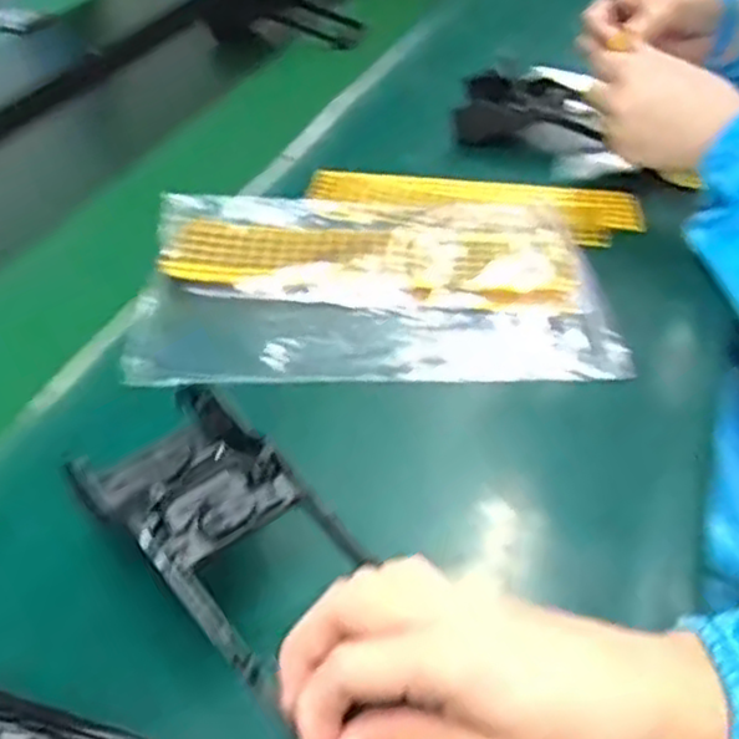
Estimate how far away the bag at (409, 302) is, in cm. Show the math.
Endpoints: (122, 350), (631, 350)
Actual size ~ 33.6 cm
Size in the image = 631 - 122 = 509 px
Focal length ~ 860 px
Depth = focal length * actual size / size in the image = 860 * 33.6 / 509 = 56.8 cm
